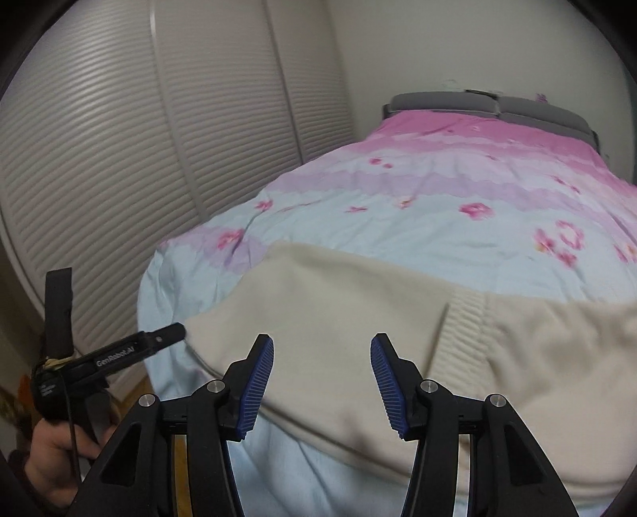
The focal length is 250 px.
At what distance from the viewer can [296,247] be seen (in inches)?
15.05

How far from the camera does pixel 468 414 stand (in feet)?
0.201

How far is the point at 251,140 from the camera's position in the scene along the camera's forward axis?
4.142ft

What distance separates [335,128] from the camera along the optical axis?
1905 mm

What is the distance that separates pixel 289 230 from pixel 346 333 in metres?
0.286

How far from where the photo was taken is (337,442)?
0.151 metres

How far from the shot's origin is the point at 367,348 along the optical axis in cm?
23.0

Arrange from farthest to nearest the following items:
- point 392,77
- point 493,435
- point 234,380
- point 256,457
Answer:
point 392,77
point 256,457
point 234,380
point 493,435

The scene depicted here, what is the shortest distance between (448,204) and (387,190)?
0.187m

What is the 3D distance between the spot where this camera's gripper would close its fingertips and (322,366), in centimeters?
9.9

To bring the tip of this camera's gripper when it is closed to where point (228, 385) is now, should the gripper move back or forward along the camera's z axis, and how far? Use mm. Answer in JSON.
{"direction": "back", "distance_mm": 54}

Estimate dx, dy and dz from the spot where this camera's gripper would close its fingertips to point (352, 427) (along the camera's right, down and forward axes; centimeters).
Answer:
(2.2, 8.0, 3.0)

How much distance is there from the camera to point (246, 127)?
120.1cm

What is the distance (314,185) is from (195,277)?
44.7 cm

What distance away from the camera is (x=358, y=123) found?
211.0cm

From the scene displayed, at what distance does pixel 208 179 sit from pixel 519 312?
1.304 m

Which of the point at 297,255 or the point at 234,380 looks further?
the point at 297,255

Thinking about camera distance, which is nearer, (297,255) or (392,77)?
(297,255)

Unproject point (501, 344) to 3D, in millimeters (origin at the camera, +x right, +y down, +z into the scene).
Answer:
(152, 60, 161)

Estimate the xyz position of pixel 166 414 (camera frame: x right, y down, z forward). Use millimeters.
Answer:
(-50, 46, 58)

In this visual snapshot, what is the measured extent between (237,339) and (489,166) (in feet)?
2.417

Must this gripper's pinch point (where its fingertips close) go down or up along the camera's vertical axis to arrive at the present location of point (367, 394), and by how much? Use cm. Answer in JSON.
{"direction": "down", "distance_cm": 6.5}

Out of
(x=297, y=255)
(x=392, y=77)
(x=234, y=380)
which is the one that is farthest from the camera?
(x=392, y=77)

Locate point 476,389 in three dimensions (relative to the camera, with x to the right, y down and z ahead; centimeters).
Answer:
(12.6, 9.4, 15.3)

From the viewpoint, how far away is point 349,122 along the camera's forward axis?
2.071 metres

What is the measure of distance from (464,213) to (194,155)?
1171mm

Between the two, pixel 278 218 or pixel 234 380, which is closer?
pixel 234 380
